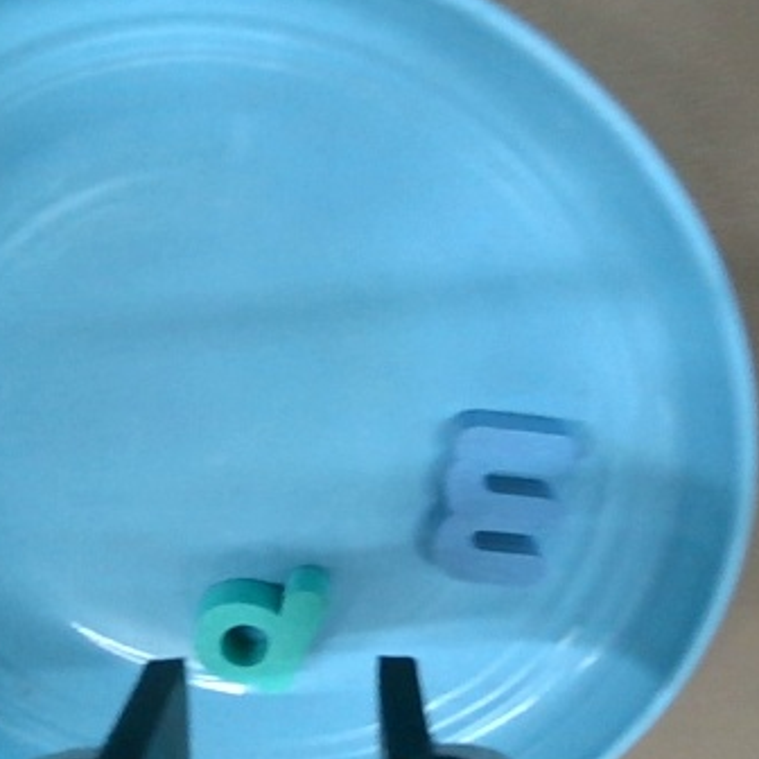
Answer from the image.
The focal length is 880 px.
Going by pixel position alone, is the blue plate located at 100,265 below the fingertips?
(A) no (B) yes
(A) no
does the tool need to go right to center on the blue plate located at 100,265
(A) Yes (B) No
(B) No
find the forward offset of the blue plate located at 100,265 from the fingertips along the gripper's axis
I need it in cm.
0.5 cm.
